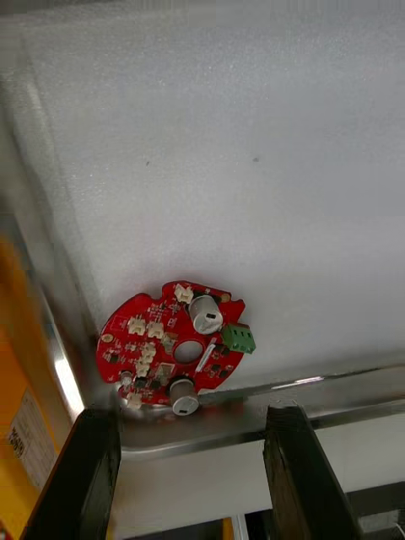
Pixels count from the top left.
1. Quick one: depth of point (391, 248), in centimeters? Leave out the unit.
19.6
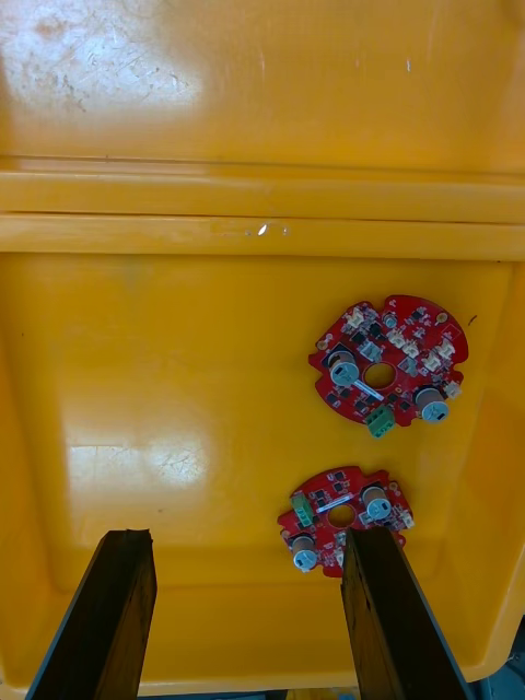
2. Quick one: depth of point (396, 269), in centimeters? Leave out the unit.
24.5
